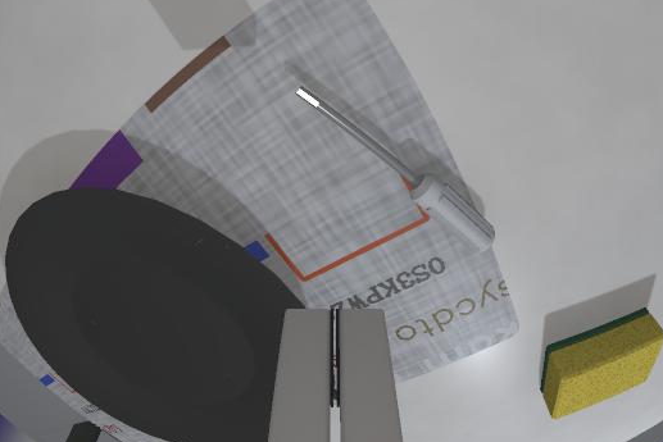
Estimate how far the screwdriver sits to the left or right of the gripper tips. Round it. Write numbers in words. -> Four centimetres to the right
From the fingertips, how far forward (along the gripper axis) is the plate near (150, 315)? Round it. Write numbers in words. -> Seven centimetres
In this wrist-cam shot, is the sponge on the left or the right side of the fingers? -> Right
